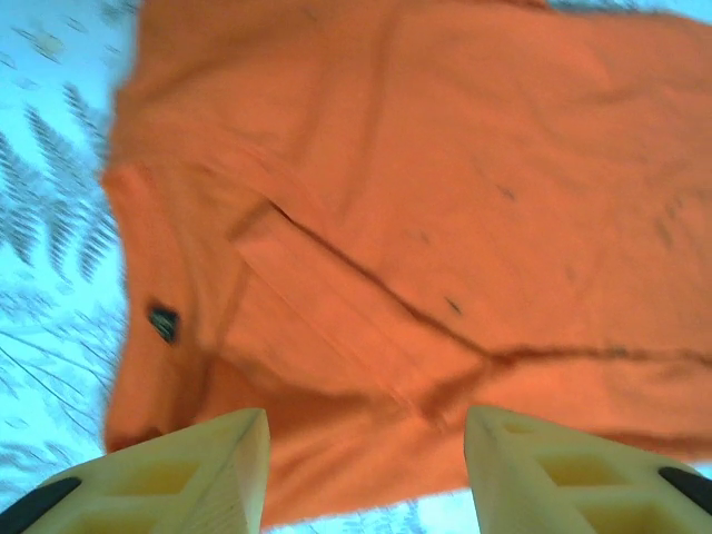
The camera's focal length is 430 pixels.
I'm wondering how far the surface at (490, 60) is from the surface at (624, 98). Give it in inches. 4.4 inches.
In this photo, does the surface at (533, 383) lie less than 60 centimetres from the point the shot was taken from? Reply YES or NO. YES.
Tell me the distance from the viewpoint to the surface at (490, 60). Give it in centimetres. 26.7 centimetres.
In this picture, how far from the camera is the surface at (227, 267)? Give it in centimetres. 23.0 centimetres.
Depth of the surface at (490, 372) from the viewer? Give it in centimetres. 28.7 centimetres.
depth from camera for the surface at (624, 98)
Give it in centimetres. 30.2 centimetres.
